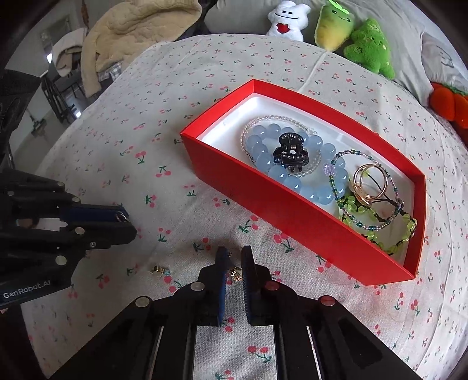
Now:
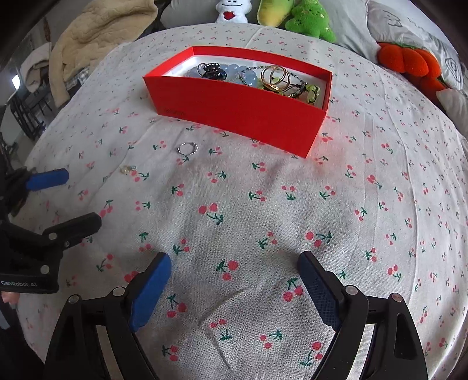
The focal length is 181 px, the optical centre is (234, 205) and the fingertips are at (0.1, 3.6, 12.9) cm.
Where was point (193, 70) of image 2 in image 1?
[255, 122]
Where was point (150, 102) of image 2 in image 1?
[187, 157]
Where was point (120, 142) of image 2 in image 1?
[148, 222]
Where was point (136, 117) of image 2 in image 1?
[168, 179]
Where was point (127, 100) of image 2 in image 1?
[157, 139]
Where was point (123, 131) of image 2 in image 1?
[151, 203]
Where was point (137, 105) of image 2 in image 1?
[170, 153]
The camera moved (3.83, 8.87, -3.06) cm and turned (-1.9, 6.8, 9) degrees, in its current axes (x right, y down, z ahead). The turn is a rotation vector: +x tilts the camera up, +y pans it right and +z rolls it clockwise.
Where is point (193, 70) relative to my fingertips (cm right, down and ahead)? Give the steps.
Same point in image 1: (255, 122)
Lens distortion: too large to triangulate
Depth ≈ 16.0 cm
Right of the camera ≈ -4.8 cm
Down from the camera ≈ -15.6 cm
From the fingertips = (right, down, depth) − fingertips = (-4.8, -15.6, 16.0) − (0.1, 3.6, 12.9) = (-4.9, -19.2, 3.1) cm
Between the fingers? no
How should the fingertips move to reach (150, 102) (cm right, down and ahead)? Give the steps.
Same point in image 1: (187, 157)
Lens distortion: too large to triangulate
Depth ≈ 19.0 cm
Right of the camera ≈ -11.1 cm
Down from the camera ≈ -13.6 cm
From the fingertips = (right, down, depth) − fingertips = (-11.1, -13.6, 19.0) − (0.1, 3.6, 12.9) = (-11.2, -17.2, 6.1) cm
Between the fingers? no
